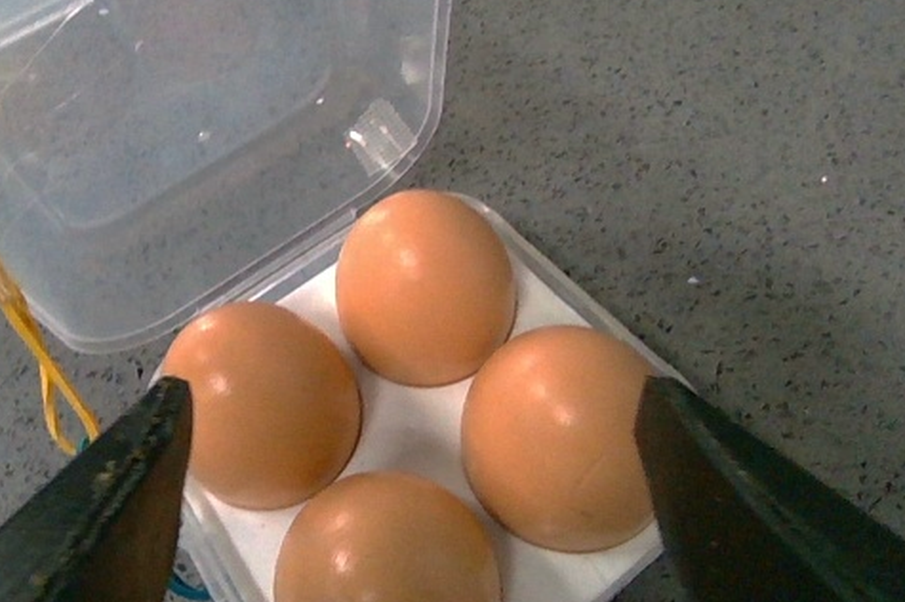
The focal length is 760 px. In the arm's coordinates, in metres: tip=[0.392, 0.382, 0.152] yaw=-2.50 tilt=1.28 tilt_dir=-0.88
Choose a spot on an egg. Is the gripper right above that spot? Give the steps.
Egg: at (387, 576)
Spot straight below the gripper: (429, 526)
Gap right in the image ≈ -0.007 m
Gap up in the image ≈ -0.008 m
Image right, in the arm's axes = (cos(yaw), sin(yaw)) = (cos(-2.50), sin(-2.50)) = (-0.801, -0.598)
Image up, in the arm's axes = (-sin(yaw), cos(yaw)) = (0.598, -0.801)
Move = gap right · image right + gap up · image up = -0.007 · (-0.801, -0.598) + (-0.008) · (0.598, -0.801) = (0.001, 0.011) m
Goal = tip + move = (0.392, 0.382) + (0.001, 0.011) = (0.393, 0.393) m
Length of the move = √(0.001² + 0.011²) = 0.011 m
Lined up (within 0.02 m)? 0.011 < 0.02, so yes
